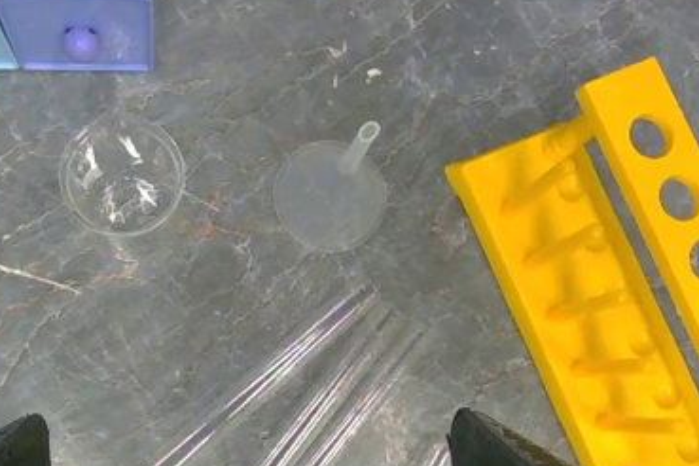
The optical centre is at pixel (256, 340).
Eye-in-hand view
(1) Camera-frame coordinates of the translucent round funnel (x right, y down, z forward), in cm?
Solution: (4.3, -8.5, 42.1)
